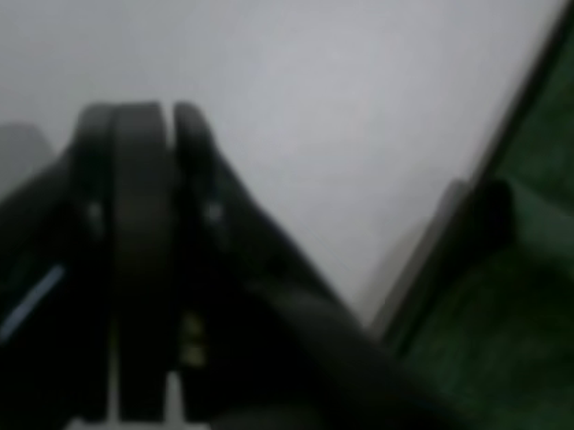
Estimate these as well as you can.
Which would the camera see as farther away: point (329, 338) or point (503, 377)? point (503, 377)
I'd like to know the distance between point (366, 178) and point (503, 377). 5.1 cm
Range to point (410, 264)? 16.1 cm
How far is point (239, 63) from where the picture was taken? 14.5 cm
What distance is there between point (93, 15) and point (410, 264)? 8.1 cm
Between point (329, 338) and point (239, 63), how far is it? 8.4 cm
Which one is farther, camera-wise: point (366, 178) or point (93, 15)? point (366, 178)
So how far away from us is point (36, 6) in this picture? 13.1 cm
